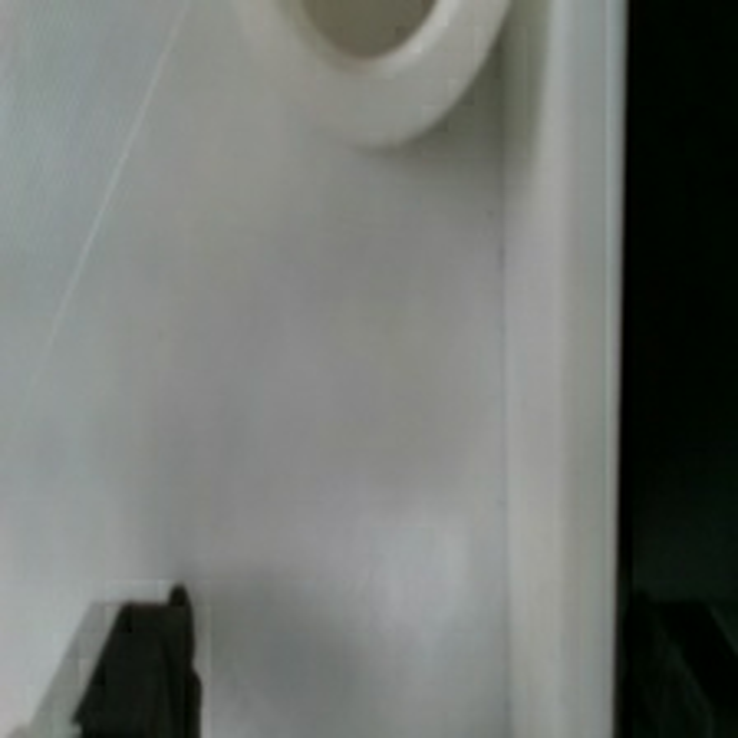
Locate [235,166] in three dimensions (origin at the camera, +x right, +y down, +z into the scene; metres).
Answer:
(-0.021, -0.017, 0.080)

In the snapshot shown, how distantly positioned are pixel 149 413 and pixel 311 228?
3.2 centimetres

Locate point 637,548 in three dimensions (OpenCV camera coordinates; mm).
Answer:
(46, 18, 92)

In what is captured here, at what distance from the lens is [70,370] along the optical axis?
0.08 m

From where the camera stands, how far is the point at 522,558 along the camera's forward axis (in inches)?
3.28

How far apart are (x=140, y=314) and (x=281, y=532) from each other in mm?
30

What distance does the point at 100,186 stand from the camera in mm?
80

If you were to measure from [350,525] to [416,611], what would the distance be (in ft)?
0.05

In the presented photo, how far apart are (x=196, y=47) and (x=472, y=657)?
2.86 inches

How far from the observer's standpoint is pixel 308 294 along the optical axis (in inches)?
3.26

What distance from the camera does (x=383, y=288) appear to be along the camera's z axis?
0.273 ft

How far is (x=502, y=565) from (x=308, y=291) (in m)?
0.04

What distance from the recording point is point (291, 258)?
82mm

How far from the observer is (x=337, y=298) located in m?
0.08

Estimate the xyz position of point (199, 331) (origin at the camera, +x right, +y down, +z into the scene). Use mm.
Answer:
(-28, -3, 83)

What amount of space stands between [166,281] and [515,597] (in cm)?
6.4

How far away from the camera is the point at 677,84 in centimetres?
8.1

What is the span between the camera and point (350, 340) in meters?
0.08
